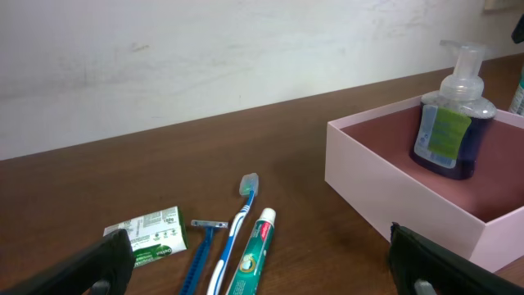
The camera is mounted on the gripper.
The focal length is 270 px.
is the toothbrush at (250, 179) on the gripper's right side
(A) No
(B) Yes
(A)
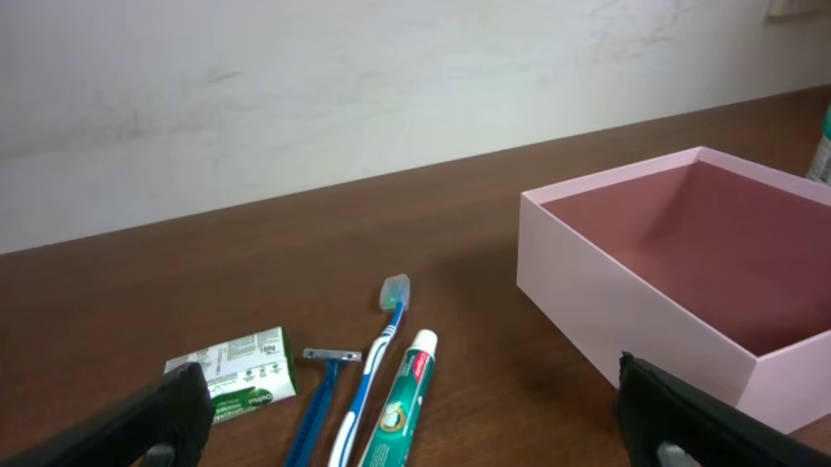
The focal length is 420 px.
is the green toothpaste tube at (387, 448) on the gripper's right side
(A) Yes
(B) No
(B)
